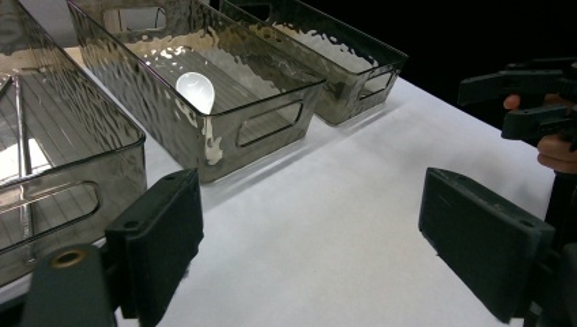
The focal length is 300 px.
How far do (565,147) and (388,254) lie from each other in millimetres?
190

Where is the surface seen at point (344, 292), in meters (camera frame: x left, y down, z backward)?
(-0.043, 0.097, -0.222)

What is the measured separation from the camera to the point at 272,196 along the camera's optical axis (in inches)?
10.86

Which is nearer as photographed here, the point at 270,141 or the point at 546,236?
the point at 546,236

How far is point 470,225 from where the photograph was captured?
73 millimetres

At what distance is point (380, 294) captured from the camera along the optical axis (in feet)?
0.746

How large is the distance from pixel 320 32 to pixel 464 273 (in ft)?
1.676

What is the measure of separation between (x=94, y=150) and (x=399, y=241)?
0.945ft

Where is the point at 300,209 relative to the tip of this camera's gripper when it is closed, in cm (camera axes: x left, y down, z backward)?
(-0.1, 3.4, -15.9)

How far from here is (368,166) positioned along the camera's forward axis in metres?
0.344

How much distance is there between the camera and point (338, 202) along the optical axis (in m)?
0.290

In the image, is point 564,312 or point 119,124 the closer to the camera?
point 564,312

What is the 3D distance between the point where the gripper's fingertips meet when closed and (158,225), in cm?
6.0

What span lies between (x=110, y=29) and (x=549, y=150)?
50.2cm

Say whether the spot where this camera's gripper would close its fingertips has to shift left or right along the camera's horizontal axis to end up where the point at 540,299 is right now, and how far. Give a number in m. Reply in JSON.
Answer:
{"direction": "right", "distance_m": 0.042}

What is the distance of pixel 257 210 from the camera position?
0.854ft

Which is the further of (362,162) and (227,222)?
(362,162)

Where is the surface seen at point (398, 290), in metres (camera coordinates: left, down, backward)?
(-0.087, 0.101, -0.234)

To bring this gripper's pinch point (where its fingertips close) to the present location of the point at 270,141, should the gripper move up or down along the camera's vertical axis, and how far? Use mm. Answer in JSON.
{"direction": "up", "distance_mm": 30}

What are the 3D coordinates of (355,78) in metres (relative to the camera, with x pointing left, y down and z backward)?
(-0.078, -0.099, -0.341)

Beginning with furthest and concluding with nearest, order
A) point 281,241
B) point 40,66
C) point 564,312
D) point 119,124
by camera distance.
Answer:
point 40,66, point 281,241, point 119,124, point 564,312

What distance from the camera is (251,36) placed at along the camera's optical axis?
35.8cm

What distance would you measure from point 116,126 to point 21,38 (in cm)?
20.6

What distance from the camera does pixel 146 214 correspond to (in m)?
0.071

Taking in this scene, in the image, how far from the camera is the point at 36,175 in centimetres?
14.7

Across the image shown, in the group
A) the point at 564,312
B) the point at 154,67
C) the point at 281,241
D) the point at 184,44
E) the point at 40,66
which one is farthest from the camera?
the point at 184,44

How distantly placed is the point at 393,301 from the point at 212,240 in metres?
0.147
